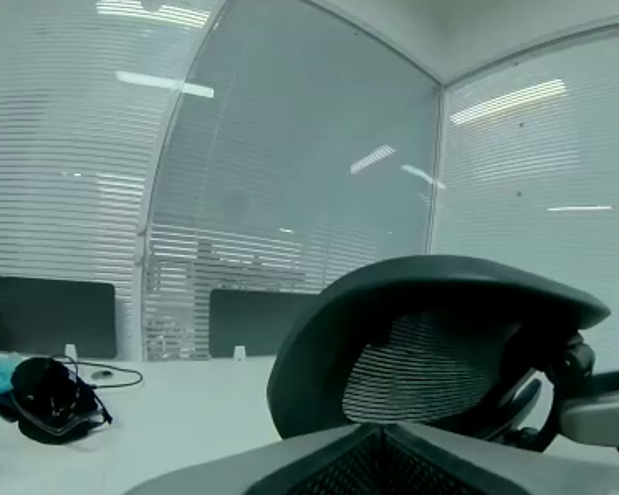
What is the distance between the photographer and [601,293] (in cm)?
46.9

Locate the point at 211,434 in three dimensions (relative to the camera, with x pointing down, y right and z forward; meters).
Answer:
(0.368, -0.228, 0.435)

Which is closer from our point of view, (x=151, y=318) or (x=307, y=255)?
(x=151, y=318)

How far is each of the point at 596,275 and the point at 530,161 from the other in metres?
0.569

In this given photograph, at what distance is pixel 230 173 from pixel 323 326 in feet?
2.927

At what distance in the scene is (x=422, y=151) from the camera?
1299mm

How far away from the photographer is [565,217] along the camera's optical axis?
645 mm

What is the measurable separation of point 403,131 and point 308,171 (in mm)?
610

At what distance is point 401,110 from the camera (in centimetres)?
125.3

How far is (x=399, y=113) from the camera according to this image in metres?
1.246

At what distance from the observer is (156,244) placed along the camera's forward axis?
2.676ft

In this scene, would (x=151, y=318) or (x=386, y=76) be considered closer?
(x=151, y=318)

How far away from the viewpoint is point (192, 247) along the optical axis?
2.818ft

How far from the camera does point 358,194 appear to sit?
111.9 cm

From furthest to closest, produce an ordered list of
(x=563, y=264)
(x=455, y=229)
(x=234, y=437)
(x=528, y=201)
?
(x=455, y=229)
(x=528, y=201)
(x=563, y=264)
(x=234, y=437)

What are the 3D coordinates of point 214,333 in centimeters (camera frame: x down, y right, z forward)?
(28.1, -33.8, 84.0)

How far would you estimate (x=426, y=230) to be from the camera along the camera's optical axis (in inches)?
50.35

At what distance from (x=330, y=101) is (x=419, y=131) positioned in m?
0.551

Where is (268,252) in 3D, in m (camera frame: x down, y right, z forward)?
(0.017, -0.149, 0.954)

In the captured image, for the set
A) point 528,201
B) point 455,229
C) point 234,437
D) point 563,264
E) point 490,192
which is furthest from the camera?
point 455,229

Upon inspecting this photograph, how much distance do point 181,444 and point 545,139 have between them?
5.122ft

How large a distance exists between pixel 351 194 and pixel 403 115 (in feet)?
1.940

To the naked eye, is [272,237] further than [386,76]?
No
